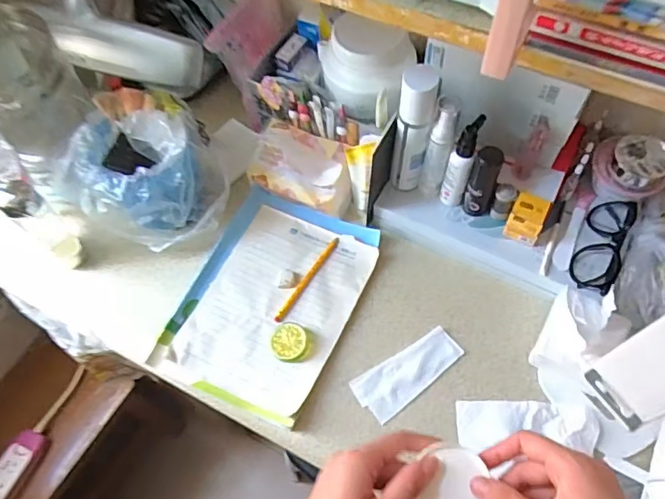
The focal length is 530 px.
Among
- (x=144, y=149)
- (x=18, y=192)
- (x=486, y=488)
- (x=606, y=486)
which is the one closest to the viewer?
(x=606, y=486)

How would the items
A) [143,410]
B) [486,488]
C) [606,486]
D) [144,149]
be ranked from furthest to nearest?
[143,410], [144,149], [486,488], [606,486]

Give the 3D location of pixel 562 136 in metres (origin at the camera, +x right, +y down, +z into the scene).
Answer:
(0.274, -0.134, 0.627)

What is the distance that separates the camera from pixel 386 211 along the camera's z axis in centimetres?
71.0

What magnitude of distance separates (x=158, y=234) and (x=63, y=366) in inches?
22.18

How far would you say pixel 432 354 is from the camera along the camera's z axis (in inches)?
25.68

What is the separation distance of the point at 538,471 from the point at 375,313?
327 mm

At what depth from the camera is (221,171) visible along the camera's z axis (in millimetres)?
703

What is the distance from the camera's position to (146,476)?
1.23 metres

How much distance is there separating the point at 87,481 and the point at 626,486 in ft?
3.42

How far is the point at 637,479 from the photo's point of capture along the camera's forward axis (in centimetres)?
55.6

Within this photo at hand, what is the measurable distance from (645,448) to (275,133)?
1.942ft

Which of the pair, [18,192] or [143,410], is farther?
[143,410]

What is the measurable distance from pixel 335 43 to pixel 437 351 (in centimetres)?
41.1

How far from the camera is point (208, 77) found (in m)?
0.85

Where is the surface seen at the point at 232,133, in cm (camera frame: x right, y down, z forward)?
(-15.1, -17.4, 80.1)

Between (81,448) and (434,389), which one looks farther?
(81,448)

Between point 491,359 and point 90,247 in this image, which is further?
point 90,247

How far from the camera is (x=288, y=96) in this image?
70.8 cm

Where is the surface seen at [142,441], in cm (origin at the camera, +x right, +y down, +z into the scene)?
(-44.3, 44.7, 121.3)

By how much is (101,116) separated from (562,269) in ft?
2.00

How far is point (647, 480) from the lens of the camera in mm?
551

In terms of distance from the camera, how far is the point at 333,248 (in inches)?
28.53
